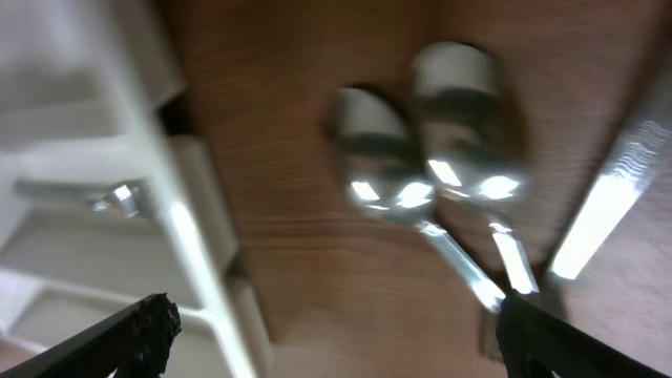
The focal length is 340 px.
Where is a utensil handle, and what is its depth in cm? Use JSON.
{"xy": [509, 246], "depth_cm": 15.7}
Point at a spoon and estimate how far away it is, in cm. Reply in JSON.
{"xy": [477, 176], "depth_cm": 13.1}
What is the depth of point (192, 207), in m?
0.153
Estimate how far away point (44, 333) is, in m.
0.354
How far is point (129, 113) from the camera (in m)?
0.134
